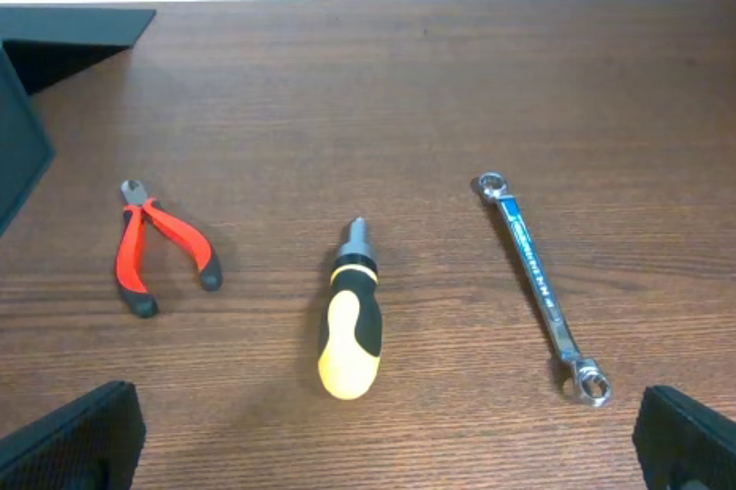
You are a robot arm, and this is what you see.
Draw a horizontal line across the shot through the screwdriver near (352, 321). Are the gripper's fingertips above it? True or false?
False
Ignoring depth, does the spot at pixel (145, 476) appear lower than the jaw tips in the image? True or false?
True
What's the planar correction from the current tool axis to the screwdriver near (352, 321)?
Left by 1.7 centimeters, down by 6.8 centimeters
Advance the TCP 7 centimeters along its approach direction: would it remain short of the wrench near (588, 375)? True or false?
True
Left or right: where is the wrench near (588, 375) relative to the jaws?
Right
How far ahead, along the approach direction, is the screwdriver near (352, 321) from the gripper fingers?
12.4 centimeters
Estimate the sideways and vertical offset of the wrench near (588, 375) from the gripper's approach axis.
Right by 9.5 centimeters, down by 9.7 centimeters
